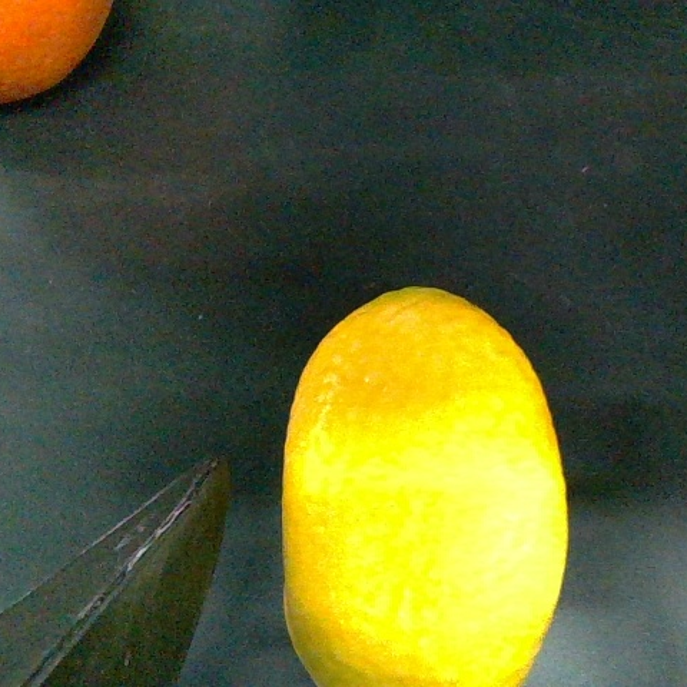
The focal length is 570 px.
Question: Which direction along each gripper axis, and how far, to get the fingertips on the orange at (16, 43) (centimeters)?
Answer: You'd move 11.1 centimeters left, 6.5 centimeters up and 9.2 centimeters forward.

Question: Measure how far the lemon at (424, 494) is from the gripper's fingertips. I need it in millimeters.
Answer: 19 millimeters from the fingertips.

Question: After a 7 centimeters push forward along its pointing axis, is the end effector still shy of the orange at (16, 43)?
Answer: Yes.

